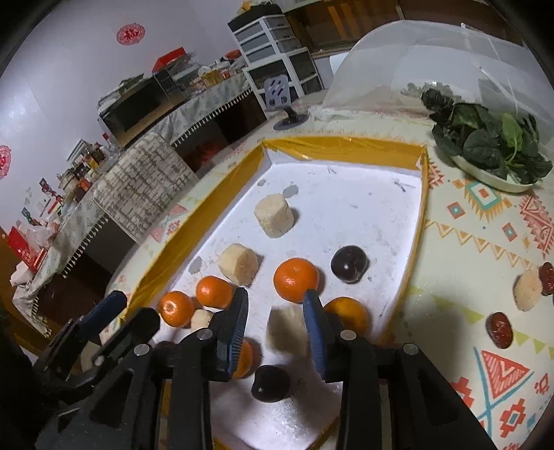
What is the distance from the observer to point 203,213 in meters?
0.26

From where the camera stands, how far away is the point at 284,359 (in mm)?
141

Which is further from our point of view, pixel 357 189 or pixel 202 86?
pixel 202 86

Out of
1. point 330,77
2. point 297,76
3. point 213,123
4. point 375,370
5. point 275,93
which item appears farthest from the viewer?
point 213,123

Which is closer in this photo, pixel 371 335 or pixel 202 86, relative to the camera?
pixel 371 335

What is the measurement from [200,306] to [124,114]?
48.37 inches

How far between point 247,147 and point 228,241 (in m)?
0.26

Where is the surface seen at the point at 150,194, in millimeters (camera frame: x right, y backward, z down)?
(-526, -783, -189)

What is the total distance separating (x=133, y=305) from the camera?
0.19 meters

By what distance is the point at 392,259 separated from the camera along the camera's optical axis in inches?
6.09

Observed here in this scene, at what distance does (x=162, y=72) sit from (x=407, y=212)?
1.44 m

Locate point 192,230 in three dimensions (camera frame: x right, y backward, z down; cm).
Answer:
(-10.0, -24.8, -1.1)

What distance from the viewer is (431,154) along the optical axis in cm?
20.8

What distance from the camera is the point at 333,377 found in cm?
6.4

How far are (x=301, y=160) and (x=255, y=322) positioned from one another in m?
0.22

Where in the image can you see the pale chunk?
(286,331)

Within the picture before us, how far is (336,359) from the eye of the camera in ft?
0.22

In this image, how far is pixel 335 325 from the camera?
0.278 feet
